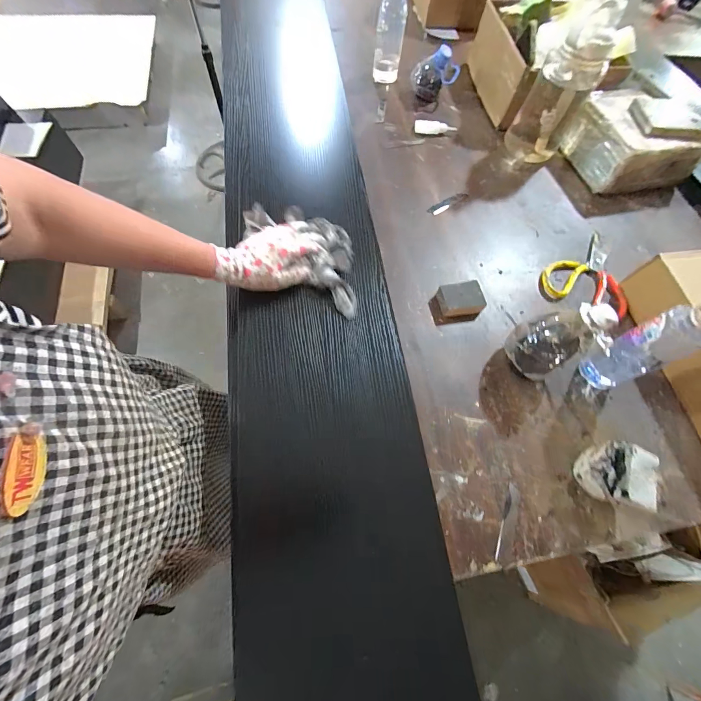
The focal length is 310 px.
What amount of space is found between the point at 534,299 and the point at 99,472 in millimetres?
624

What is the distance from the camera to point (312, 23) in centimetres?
108.1

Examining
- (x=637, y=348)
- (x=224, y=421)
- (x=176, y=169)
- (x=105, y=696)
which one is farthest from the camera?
(x=176, y=169)

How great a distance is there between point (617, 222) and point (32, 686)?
0.96 metres

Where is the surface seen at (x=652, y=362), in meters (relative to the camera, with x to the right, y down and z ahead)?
(0.387, 0.017, 0.405)

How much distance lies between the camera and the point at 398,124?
741 millimetres

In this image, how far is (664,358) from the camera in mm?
390

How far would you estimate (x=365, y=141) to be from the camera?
0.72 metres

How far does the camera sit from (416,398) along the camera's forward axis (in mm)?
474

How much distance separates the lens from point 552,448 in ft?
1.48

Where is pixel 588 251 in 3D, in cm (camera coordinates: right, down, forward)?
(44.7, -18.6, 59.6)

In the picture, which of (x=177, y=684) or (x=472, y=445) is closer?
(x=472, y=445)

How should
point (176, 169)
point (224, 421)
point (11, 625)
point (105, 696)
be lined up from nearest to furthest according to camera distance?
point (11, 625) < point (224, 421) < point (105, 696) < point (176, 169)

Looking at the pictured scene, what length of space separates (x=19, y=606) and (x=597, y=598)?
3.624ft

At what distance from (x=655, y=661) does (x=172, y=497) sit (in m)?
1.51

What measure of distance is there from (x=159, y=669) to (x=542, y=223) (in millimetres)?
1508

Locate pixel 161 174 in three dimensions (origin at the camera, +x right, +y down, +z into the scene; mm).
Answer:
(-1122, -1036, 1845)

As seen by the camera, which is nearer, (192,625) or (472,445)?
(472,445)

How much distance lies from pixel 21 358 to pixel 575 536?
577 millimetres

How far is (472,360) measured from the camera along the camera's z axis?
1.649ft

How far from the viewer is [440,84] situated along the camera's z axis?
752 mm

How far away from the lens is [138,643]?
2.925 ft

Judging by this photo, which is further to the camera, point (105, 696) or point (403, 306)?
point (105, 696)
